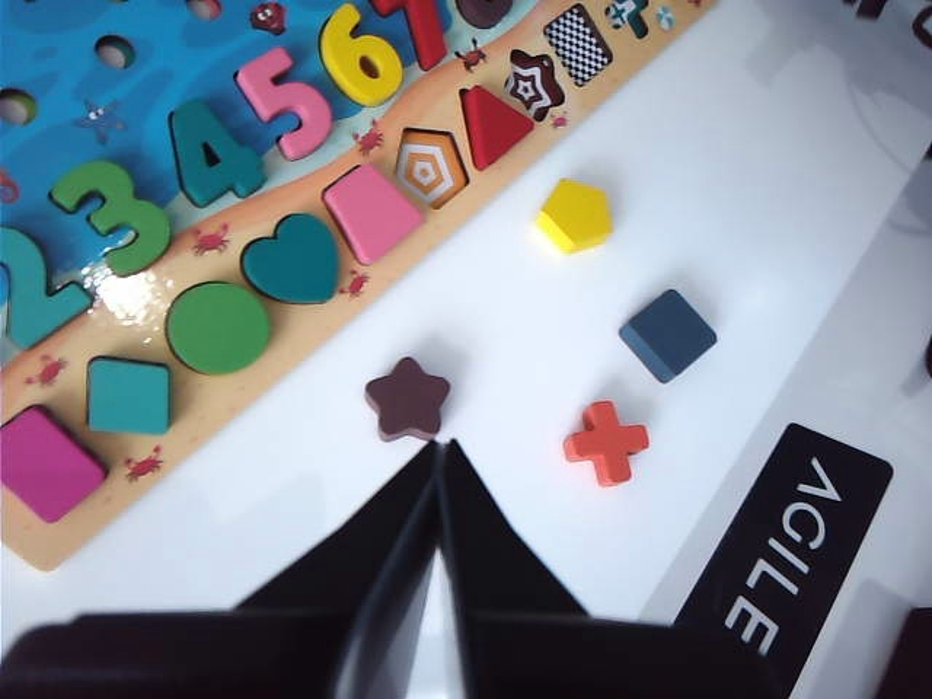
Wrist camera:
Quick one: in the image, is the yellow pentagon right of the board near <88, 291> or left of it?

right

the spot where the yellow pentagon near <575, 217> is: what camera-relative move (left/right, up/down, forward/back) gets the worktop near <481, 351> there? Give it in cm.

right 4.4, up 6.2, forward 1.6

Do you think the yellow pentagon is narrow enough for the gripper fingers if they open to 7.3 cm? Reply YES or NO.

YES

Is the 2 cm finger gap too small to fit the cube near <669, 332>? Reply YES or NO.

YES

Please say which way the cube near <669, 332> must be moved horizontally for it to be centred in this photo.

left

